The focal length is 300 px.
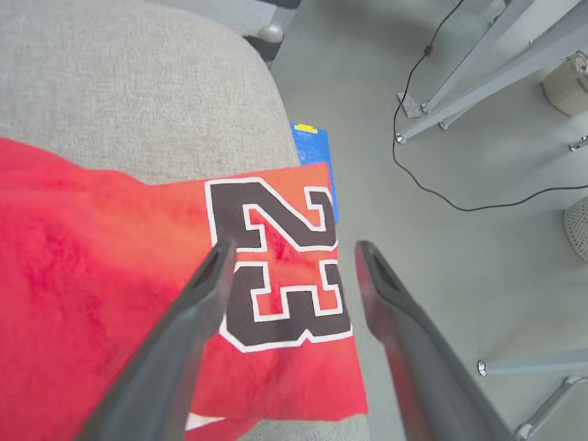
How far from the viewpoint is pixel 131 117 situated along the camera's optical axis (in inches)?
8.27

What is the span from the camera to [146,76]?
0.752 ft

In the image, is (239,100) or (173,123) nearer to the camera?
(173,123)

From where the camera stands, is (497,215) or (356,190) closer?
(356,190)

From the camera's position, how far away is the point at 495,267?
97.1 cm

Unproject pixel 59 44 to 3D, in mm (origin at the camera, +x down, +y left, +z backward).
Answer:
(-127, 169, -203)

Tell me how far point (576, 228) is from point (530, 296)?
15.12 inches

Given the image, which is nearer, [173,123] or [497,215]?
[173,123]

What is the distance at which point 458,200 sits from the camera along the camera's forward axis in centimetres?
100.3

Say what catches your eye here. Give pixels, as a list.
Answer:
- folded garment (76, 275)

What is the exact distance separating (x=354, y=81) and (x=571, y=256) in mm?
1023

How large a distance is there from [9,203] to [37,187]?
17 millimetres

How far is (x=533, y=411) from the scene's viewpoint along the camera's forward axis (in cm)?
81.2

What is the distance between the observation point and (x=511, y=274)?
0.99 meters

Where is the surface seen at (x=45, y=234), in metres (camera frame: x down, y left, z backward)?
(0.007, 0.120, -0.138)

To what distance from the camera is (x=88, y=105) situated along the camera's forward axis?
0.648ft

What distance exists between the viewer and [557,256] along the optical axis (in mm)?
1083

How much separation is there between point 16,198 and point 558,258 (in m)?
1.44
